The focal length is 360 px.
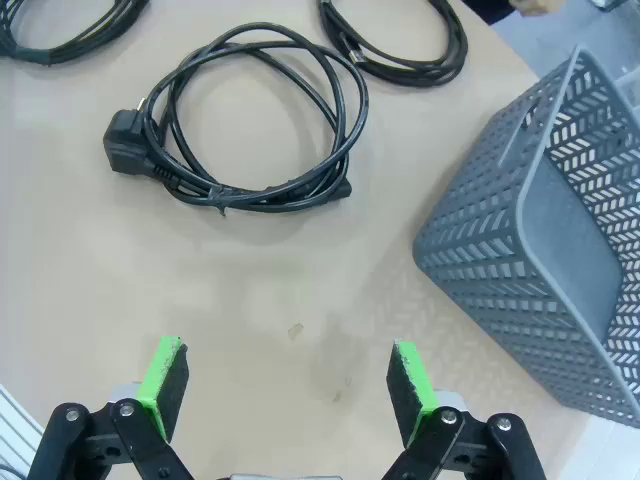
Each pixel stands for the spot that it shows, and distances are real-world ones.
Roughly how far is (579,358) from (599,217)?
9.09 inches

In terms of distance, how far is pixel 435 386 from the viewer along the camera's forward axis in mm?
273

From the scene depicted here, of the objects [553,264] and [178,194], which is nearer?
[178,194]

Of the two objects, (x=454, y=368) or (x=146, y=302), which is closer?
(x=146, y=302)

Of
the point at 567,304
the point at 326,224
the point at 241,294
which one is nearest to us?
the point at 567,304

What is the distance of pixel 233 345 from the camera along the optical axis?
238 mm

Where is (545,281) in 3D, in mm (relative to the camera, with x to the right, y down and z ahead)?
(116, 17, 162)

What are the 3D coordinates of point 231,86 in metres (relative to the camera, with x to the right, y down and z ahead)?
(-0.069, -0.126, 0.258)

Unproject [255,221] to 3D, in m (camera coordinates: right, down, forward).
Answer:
(-0.045, -0.019, 0.252)

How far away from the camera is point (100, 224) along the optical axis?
8.77 inches

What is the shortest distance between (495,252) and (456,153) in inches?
5.97

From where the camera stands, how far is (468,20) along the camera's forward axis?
1.109ft

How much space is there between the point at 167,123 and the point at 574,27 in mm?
3084

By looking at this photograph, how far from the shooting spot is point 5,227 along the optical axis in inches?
7.90

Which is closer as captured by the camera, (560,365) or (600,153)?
(560,365)

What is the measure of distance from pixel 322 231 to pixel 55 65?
271 mm

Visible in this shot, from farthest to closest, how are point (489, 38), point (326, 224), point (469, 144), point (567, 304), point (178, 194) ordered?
point (489, 38), point (469, 144), point (326, 224), point (178, 194), point (567, 304)

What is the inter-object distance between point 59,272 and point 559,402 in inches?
18.81

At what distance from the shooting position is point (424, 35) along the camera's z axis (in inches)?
12.38

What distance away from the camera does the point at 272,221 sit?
0.835 ft

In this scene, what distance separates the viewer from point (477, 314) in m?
0.271

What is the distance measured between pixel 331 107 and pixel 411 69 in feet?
0.287

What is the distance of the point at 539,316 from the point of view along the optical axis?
0.199m
